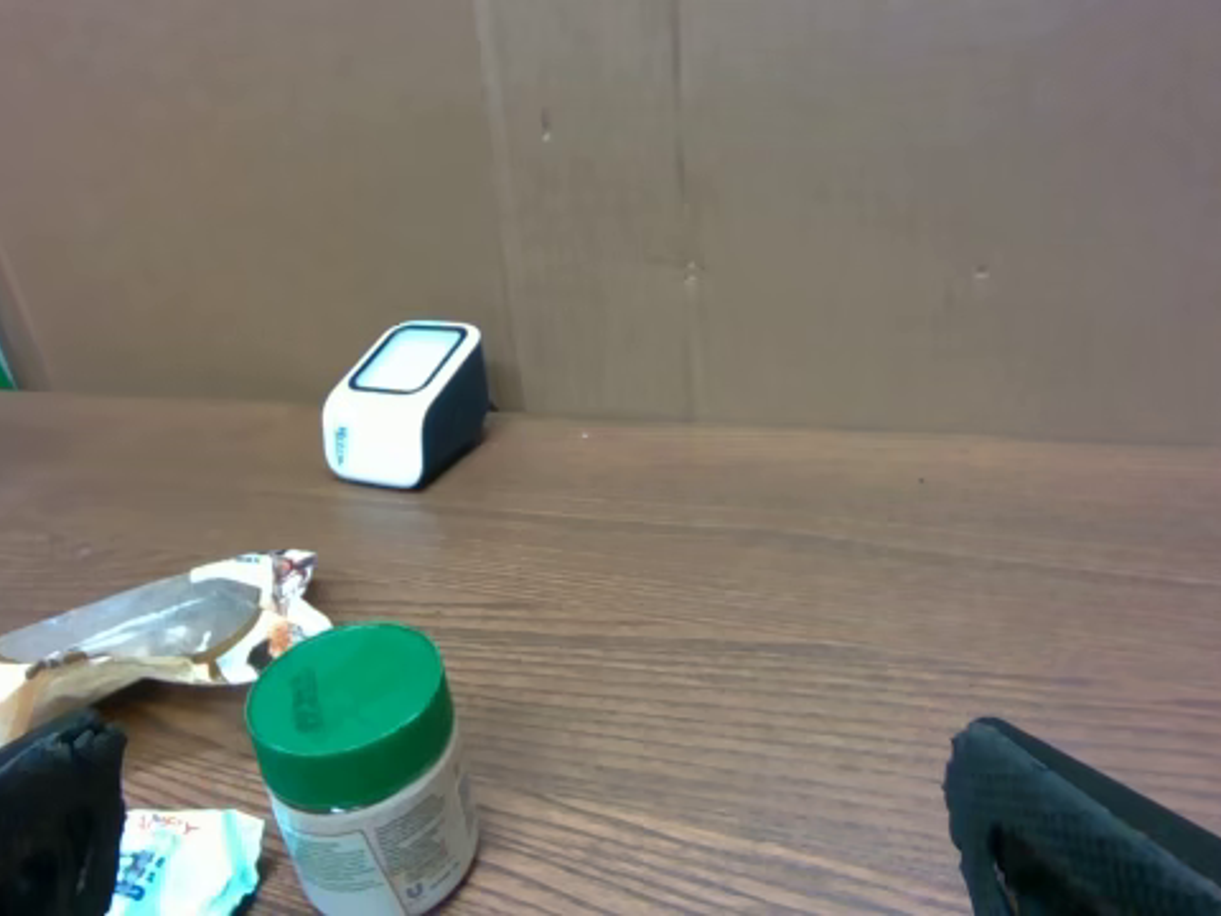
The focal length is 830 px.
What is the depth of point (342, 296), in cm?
74.0
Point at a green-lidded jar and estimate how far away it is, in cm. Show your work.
Location: (349, 708)
Opposite edges: (270, 793), (459, 754)
Size in pixels = sqrt((459 - 270)**2 + (793 - 754)**2) = 193 px
Actual size ~ 6.0 cm
Distance from the camera = focal length * actual size / size in pixels = 830 * 6.0 / 193 = 25.8 cm
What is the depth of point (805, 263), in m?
0.572
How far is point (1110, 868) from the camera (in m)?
0.069
